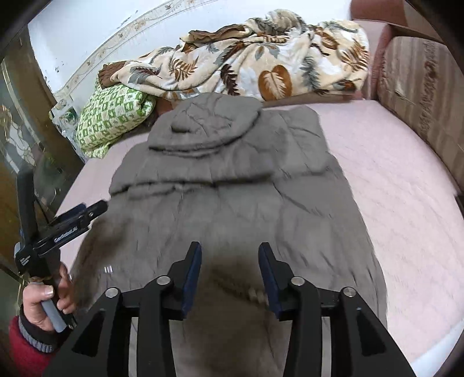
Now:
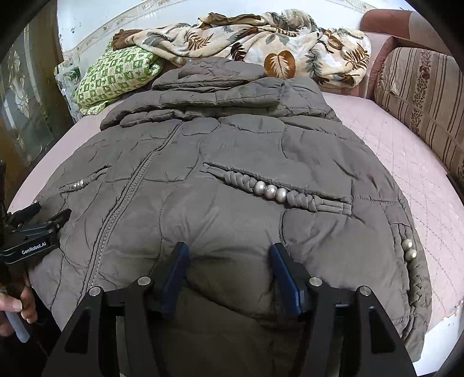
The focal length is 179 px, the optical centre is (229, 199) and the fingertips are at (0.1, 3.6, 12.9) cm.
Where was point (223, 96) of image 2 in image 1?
[217, 171]
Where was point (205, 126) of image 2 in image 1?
[206, 208]
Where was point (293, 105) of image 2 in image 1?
[290, 167]
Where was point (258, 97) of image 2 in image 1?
[252, 172]
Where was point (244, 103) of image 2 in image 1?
[239, 179]
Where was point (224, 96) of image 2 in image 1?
[218, 172]
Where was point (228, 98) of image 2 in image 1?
[222, 174]
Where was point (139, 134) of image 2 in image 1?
[148, 216]
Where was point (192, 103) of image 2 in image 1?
[189, 180]
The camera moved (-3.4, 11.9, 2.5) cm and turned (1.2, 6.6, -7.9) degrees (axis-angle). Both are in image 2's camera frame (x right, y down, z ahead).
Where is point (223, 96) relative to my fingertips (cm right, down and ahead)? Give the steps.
Match in image 1: (217, 171)
Lens distortion: too large to triangulate
Estimated depth ≈ 24.6 cm
Right of the camera ≈ -0.8 cm
Down from the camera ≈ -16.3 cm
From the fingertips = (right, down, depth) - fingertips = (-0.8, -16.3, 24.6) - (0.1, 3.6, 12.9) = (-0.9, -19.9, 11.7) cm
Would the fingertips close on that exact spot? no
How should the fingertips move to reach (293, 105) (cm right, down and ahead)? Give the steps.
Match in image 1: (290, 167)
Lens distortion: too large to triangulate
Estimated depth ≈ 24.4 cm
Right of the camera ≈ 10.3 cm
Down from the camera ≈ -15.1 cm
From the fingertips = (right, down, depth) - fingertips = (10.3, -15.1, 24.4) - (0.1, 3.6, 12.9) = (10.2, -18.7, 11.5) cm
Would the fingertips close on that exact spot? no
